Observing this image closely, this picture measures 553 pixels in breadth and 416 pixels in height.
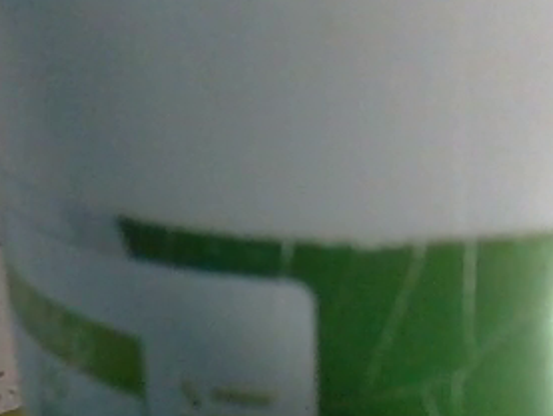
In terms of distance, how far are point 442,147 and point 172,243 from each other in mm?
16

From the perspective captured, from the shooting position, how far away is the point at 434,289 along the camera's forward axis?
0.139 feet

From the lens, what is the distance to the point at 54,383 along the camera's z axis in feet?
0.174

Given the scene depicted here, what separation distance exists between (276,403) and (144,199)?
1.4 centimetres

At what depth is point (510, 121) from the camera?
4.1cm

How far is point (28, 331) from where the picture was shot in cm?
5.4

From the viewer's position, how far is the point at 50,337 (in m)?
0.052

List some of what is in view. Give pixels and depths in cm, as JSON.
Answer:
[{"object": "bottle", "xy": [406, 53], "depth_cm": 4.0}]

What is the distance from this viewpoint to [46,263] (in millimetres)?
51

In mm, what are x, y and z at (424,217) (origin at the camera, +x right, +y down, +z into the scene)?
(8, 0, 42)

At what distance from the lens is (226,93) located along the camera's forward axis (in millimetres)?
42

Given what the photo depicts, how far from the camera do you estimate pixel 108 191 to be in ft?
0.154

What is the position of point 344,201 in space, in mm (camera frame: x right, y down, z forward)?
(4, 0, 42)
